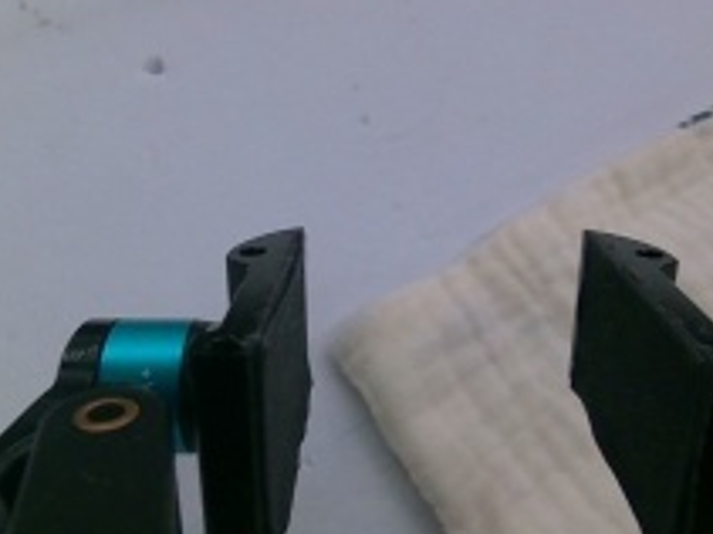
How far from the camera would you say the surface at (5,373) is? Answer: 14.7 cm
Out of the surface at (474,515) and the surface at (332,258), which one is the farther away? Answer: the surface at (332,258)
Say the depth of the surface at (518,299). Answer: 16.9 cm
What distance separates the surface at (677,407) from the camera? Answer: 7.6 cm
